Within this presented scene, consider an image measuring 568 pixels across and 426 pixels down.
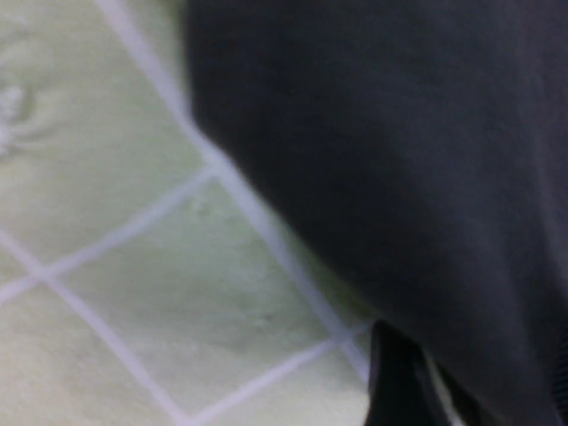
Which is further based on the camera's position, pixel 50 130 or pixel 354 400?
pixel 354 400

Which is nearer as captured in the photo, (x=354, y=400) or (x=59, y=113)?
(x=59, y=113)

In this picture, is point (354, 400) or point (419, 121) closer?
point (419, 121)

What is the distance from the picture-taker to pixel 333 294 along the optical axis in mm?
122

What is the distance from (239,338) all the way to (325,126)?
0.169 ft

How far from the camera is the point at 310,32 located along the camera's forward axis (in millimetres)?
103

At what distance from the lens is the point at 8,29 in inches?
3.88

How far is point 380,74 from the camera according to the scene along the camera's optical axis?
4.19 inches

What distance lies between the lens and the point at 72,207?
10.9cm

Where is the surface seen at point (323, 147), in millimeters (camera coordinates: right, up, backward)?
(8, 14, -110)

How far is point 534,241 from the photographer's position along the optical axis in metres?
0.121

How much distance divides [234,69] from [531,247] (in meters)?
0.076

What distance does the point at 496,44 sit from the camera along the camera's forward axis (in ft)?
0.356

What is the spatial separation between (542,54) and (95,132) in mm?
93

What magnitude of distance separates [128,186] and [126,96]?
0.018 m

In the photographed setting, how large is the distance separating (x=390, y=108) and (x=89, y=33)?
0.059 meters

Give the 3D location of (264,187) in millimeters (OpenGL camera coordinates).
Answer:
(-4, 5, -113)

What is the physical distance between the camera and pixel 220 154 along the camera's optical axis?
0.360 ft

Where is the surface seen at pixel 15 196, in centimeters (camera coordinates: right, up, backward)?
(-5.2, 0.3, -10.7)

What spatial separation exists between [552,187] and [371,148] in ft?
0.148

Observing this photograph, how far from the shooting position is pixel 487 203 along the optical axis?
0.380 ft
